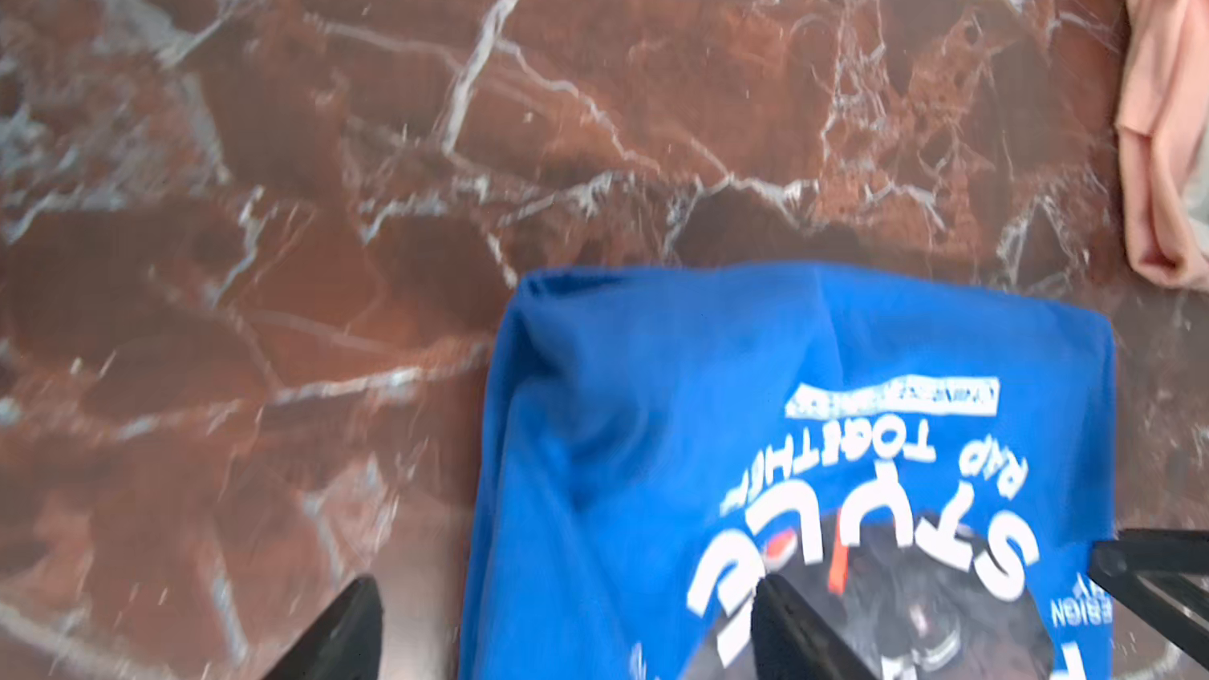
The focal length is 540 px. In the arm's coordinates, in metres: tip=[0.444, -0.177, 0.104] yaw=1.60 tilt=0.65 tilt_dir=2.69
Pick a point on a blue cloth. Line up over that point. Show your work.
Blue cloth: pixel (676, 391)
Where the gripper would land: (494, 521)
Error right in the picture ≈ 0.045 m
Error up in the picture ≈ 0.033 m
Picture right, in the arm's axes = (cos(yaw), sin(yaw)) = (cos(1.60), sin(1.60)) = (-0.029, 1.000)
Picture up, in the arm's axes = (-sin(yaw), cos(yaw)) = (-1.000, -0.029)
Move = error right · picture right + error up · picture up = 0.045 · (-0.029, 1.000) + 0.033 · (-1.000, -0.029) = (-0.034, 0.044) m
Target = tip + move = (0.444, -0.177) + (-0.034, 0.044) = (0.410, -0.133) m
Distance to move = √((-0.034)² + 0.044²) = 0.056 m
Lined up already (within 0.02 m)? 0.056 ≥ 0.02, so no
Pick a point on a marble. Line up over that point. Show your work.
Marble: pixel (227, 87)
Where the gripper would land: (494, 521)
Error right in the picture ≈ -0.077 m
Error up in the picture ≈ 0.117 m
Picture right, in the arm's axes = (cos(yaw), sin(yaw)) = (cos(1.60), sin(1.60)) = (-0.029, 1.000)
Picture up, in the arm's axes = (-sin(yaw), cos(yaw)) = (-1.000, -0.029)
Move = error right · picture right + error up · picture up = -0.077 · (-0.029, 1.000) + 0.117 · (-1.000, -0.029) = (-0.115, -0.080) m
Target = tip + move = (0.444, -0.177) + (-0.115, -0.080) = (0.329, -0.257) m
Distance to move = √((-0.115)² + (-0.080)²) = 0.140 m
Lined up already (within 0.02 m)? 0.140 ≥ 0.02, so no
